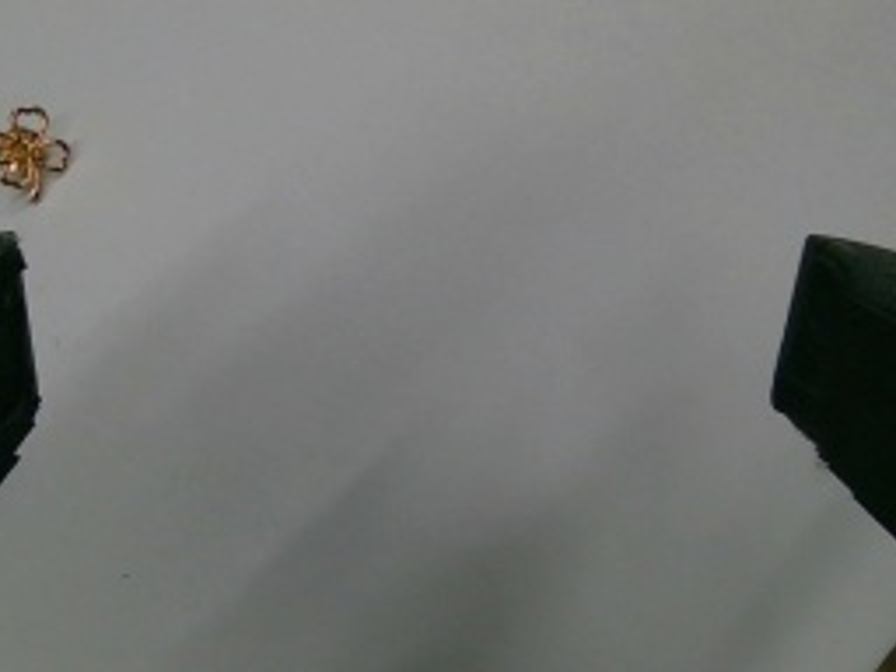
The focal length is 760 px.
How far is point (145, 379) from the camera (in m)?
0.155
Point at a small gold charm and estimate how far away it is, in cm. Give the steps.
Pixel: (26, 148)
Endpoints: (1, 180), (48, 133)
Span in the image = √((48 - 1)² + (180 - 133)²) = 66 px
Actual span ≈ 1.5 cm
Depth = focal length × actual span / span in the image = 760 × 1.5 / 66 = 17.3 cm
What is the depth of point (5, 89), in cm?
19.3
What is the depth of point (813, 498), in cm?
13.3
